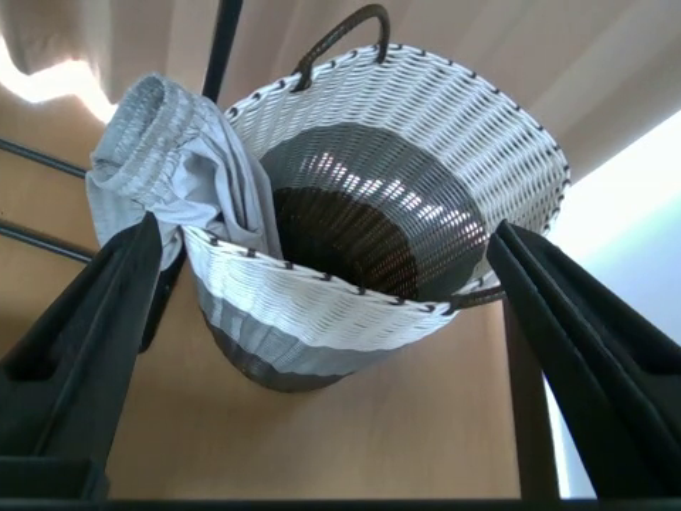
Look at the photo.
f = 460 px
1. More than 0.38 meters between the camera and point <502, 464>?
Yes
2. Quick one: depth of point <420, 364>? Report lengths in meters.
The depth is 0.898 meters.
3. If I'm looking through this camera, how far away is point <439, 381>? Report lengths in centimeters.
About 90.0 centimeters.
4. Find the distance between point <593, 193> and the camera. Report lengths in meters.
Approximately 0.949 meters.
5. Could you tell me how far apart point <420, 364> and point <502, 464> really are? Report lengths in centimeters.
23.8 centimeters
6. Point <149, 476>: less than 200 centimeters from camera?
Yes
